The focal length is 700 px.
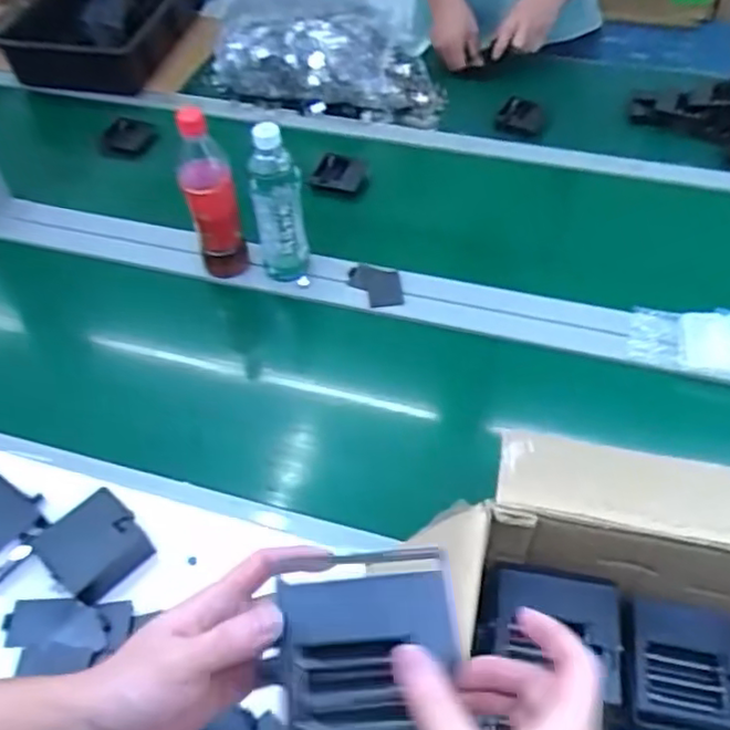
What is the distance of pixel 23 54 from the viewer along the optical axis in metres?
1.333

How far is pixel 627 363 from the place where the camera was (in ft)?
2.885

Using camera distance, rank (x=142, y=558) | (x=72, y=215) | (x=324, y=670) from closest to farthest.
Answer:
(x=324, y=670)
(x=142, y=558)
(x=72, y=215)

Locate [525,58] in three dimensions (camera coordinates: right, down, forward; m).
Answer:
(0.302, -0.575, 1.312)

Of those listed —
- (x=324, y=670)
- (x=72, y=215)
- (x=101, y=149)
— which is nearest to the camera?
(x=324, y=670)

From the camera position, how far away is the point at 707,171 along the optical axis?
3.649 feet

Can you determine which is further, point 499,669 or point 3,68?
point 3,68

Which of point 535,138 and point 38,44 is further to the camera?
point 38,44

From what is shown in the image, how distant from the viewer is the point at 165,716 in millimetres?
345

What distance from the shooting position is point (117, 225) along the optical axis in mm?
1071

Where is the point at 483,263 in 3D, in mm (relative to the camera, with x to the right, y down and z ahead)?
(213, -182, 1256)

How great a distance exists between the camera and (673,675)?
0.515 m

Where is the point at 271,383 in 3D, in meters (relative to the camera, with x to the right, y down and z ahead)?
(-0.252, 0.049, 1.886)

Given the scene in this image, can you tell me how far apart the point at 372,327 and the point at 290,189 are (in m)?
0.242

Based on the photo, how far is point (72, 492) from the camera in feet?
2.623

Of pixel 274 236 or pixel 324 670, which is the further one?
pixel 274 236

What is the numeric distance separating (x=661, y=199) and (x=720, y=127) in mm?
141

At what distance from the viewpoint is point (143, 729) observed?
34.8 cm

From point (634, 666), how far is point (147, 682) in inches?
13.77

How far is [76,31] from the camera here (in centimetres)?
145.1

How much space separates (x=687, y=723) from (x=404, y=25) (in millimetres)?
1170

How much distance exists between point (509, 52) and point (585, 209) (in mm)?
340

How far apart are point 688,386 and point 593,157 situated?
473 mm
